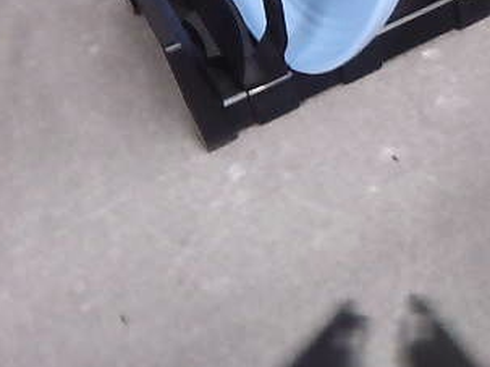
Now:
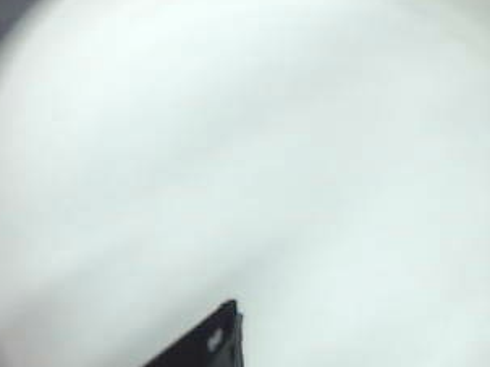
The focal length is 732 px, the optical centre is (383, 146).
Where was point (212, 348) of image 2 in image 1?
on the gripper
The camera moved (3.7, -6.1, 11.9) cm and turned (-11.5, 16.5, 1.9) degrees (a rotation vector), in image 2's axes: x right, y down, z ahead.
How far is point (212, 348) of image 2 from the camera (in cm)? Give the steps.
Same point in image 1: it moves with the camera, so can't triangulate
Estimated depth ~ 10.4 cm
